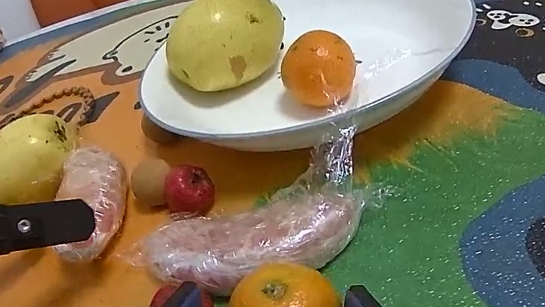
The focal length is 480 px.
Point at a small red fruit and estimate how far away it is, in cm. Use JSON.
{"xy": [188, 184], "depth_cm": 23.3}
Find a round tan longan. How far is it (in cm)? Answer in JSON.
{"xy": [149, 173], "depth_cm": 24.8}
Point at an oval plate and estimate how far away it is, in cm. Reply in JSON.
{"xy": [403, 19], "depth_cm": 29.6}
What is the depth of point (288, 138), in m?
0.209
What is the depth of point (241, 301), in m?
0.157
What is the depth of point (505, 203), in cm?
18.9
